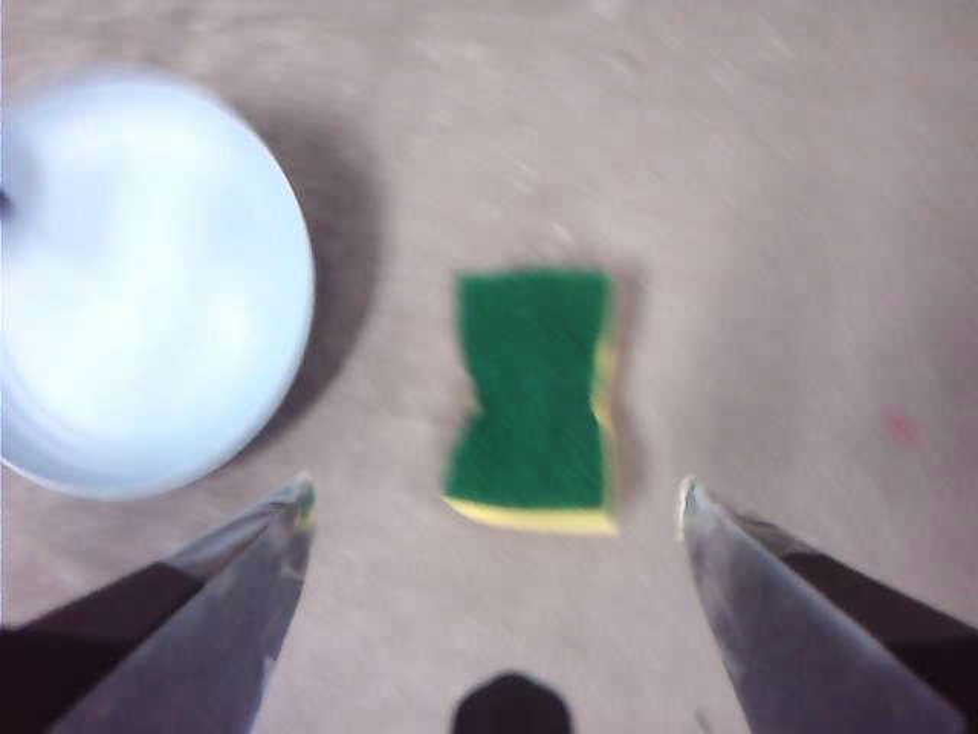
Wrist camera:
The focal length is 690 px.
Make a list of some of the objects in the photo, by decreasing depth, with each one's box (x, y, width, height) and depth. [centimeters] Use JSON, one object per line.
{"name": "white plastic bowl", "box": [0, 72, 315, 427], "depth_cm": 37.5}
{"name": "green yellow sponge", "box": [445, 269, 169, 265], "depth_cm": 26.2}

